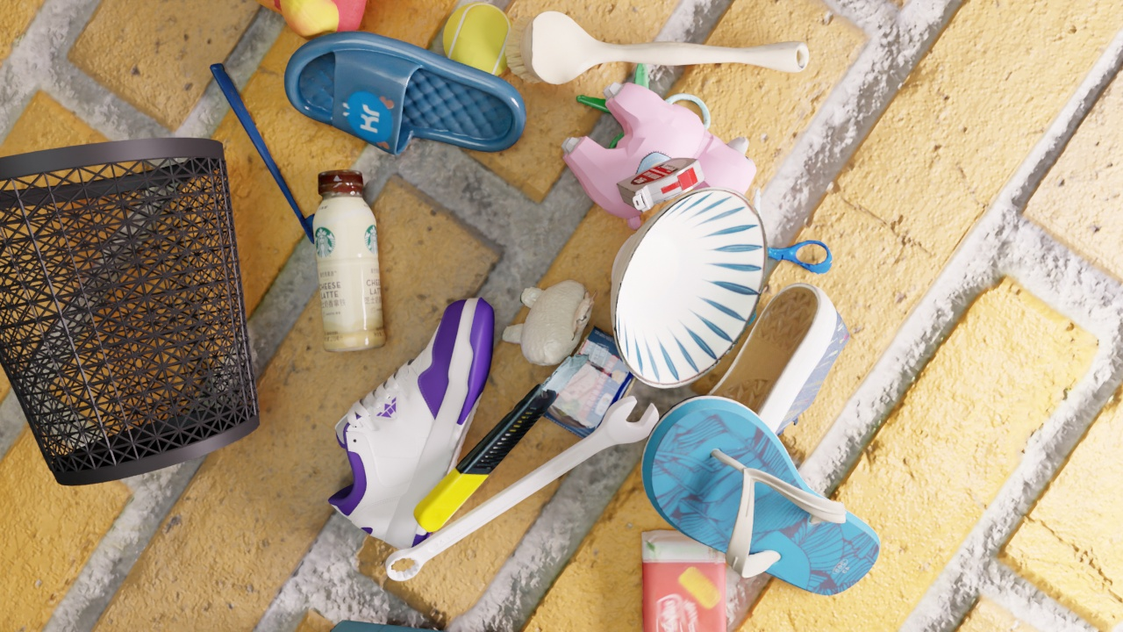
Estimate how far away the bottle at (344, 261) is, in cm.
73.2
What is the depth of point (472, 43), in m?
0.683
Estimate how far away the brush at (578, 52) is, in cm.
70.8
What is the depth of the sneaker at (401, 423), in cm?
72.2
